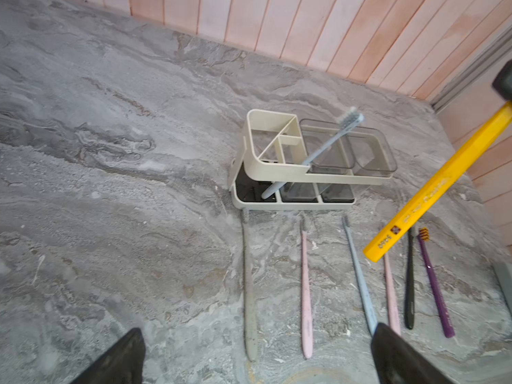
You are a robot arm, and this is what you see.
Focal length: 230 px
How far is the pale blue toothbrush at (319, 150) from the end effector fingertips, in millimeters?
About 209mm.

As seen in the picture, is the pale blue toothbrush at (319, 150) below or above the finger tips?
In the picture, the pale blue toothbrush at (319, 150) is above the finger tips.

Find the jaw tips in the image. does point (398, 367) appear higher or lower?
In the image, point (398, 367) appears lower than the jaw tips.

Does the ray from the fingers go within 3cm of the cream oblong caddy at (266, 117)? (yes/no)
no

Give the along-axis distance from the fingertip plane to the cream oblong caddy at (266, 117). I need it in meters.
Around 0.25m forward.

